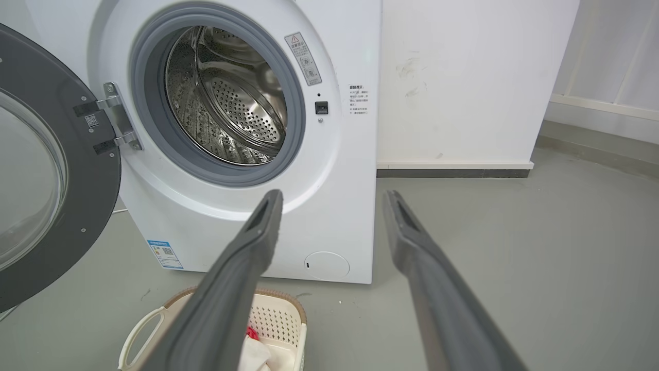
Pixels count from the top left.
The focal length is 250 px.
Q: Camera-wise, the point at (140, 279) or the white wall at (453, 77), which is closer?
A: The point at (140, 279) is closer.
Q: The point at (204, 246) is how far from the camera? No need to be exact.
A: The camera is 66 centimetres from the point at (204, 246).
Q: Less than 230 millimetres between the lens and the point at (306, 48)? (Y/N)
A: N
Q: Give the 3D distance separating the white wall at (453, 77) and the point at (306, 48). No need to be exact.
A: Estimated: 74 centimetres.
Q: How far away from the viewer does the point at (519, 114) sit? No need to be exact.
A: Its depth is about 95 centimetres.
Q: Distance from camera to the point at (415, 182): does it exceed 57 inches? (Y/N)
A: N
